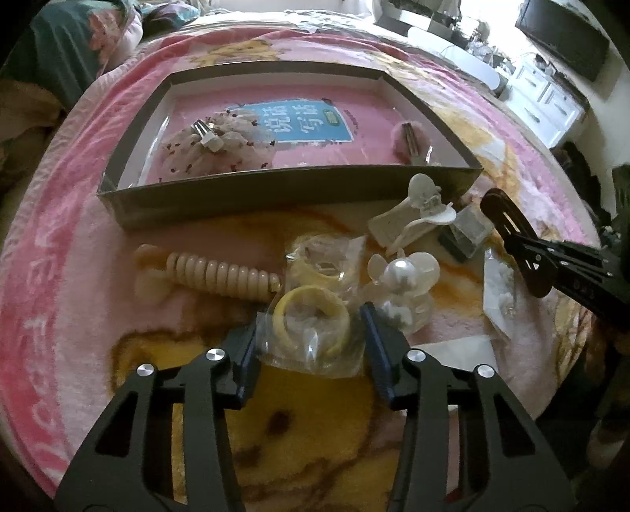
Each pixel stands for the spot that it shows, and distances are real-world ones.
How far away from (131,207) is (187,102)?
19.2 centimetres

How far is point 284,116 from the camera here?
0.705ft

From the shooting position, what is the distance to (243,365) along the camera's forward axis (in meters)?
0.074

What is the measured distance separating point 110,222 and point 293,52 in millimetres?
457

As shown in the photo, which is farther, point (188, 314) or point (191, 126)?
point (191, 126)

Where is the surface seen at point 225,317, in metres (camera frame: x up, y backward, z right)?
(-0.034, -0.116, -0.045)

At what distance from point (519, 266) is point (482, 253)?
4.2 cm

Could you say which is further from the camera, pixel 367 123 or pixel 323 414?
pixel 367 123

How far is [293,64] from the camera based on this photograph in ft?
0.809

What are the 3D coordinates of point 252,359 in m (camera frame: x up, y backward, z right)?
(-0.040, -0.081, -0.023)

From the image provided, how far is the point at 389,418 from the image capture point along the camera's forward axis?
9.7 centimetres

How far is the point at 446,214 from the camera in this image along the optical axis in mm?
140

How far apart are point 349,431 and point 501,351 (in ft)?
0.398

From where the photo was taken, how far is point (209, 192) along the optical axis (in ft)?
0.415

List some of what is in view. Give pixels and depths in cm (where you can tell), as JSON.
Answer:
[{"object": "beige spiral hair tie", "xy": [220, 272]}, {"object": "clear bag", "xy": [310, 323]}, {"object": "shallow dark box", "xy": [275, 189], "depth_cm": 13.9}, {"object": "pink fluffy clip", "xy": [409, 138], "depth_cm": 19.1}, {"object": "pearl clip", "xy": [401, 276], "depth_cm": 10.6}]

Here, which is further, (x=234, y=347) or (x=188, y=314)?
(x=188, y=314)

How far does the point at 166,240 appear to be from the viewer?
134mm

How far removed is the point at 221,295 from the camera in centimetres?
12.0
